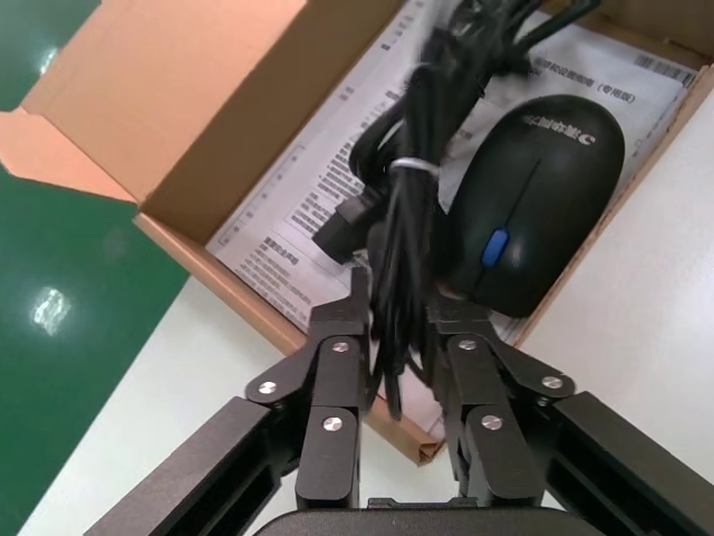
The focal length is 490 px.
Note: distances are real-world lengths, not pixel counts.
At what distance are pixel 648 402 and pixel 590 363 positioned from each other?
1.01 inches

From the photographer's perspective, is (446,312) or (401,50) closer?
(446,312)

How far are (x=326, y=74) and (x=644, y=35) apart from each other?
16.5 cm

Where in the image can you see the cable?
[404,200]

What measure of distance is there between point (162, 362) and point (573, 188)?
0.223m

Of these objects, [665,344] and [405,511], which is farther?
[665,344]

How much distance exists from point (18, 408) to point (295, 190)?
23.4 cm

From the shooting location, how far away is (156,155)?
247 mm

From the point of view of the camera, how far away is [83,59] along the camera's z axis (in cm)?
32.4

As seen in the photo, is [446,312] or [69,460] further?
[69,460]

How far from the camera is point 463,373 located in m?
0.109

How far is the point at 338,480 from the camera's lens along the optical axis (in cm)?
8.1

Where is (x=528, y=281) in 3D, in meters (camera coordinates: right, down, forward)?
(0.071, 0.006, 0.201)

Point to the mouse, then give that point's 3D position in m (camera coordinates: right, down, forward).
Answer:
(538, 211), at (0.074, -0.023, 0.199)

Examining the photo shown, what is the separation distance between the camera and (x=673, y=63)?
0.774 ft

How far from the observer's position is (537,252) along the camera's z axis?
0.199 metres

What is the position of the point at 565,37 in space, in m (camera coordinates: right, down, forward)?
(0.111, -0.122, 0.257)

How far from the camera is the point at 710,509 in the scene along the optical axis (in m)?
0.075

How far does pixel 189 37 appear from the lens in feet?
0.913
